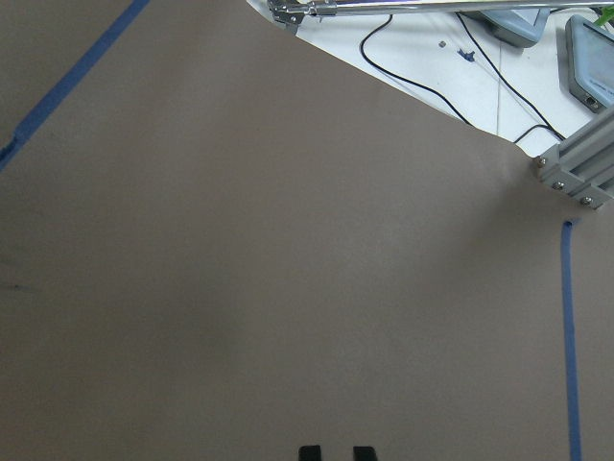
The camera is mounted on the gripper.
Question: In this image, which is closer: the point at (516, 113) or the point at (114, 82)?
Answer: The point at (114, 82)

Question: How far does the point at (8, 167) lie from the point of view of this shot? Roughly is fine. Write numbers in words.
Answer: Two hundred forty-seven millimetres

Question: Can you tell how far the point at (188, 390) is from the camera? Roughly is fine. Write numbers in words.
Answer: Two hundred twenty-eight millimetres

Question: How far does the camera sit from the point at (611, 67)? Roughly is fine. Write numbers in words.
Answer: Seven hundred seventy millimetres

Question: How far off is the point at (428, 316) from the point at (8, 167)? Roughly is fine. Write numbers in words.
Answer: Two hundred seventy millimetres

Question: Depth reading at the point at (106, 25)? Roughly is fine. Write numbers in words.
Answer: Three hundred seventeen millimetres

Question: how far apart the point at (611, 67) and the point at (188, 390)
Roughly is fine. Write numbers in words.
Answer: Eight hundred eighty-one millimetres

